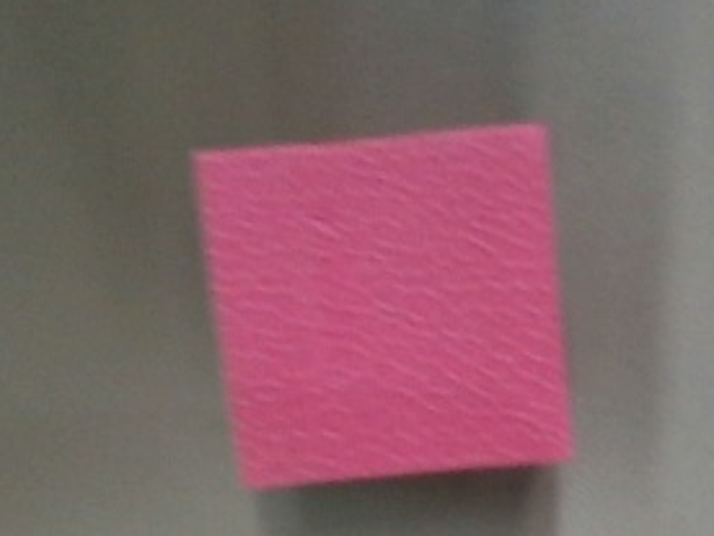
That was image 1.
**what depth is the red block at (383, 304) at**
17.8 cm

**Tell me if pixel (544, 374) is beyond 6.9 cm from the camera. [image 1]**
yes

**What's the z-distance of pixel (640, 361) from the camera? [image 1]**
22.7 cm

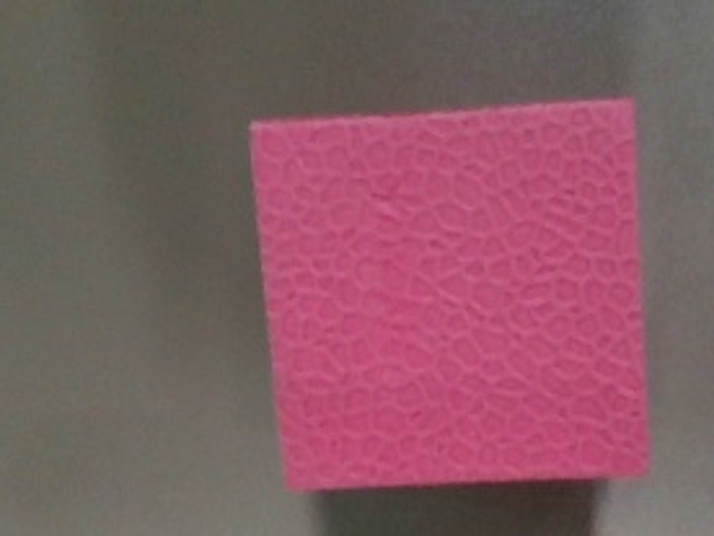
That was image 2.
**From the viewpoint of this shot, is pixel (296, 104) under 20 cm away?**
no

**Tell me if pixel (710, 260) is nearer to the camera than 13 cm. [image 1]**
no

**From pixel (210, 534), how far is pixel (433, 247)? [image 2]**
12.2 cm

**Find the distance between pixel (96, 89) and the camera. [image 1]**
26.7 cm

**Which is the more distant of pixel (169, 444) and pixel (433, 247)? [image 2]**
pixel (169, 444)

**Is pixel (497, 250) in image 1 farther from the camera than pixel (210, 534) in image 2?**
no

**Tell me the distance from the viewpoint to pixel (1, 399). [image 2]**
27.0 cm

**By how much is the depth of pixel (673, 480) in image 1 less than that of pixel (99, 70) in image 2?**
3.5 cm

